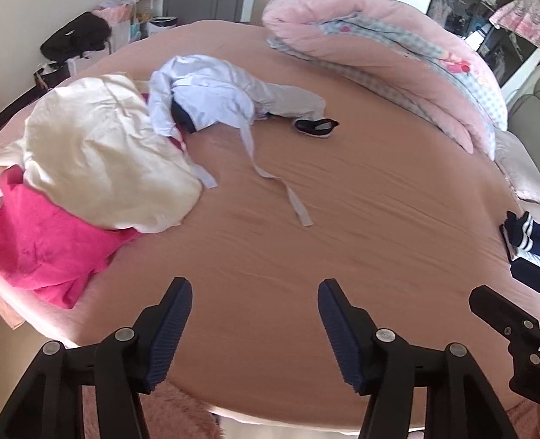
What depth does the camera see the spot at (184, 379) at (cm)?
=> 19.5 centimeters
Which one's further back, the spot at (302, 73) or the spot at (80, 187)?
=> The spot at (302, 73)
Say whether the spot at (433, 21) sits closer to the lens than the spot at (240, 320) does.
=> Nope
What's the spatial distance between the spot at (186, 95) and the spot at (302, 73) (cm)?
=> 47.9 centimeters
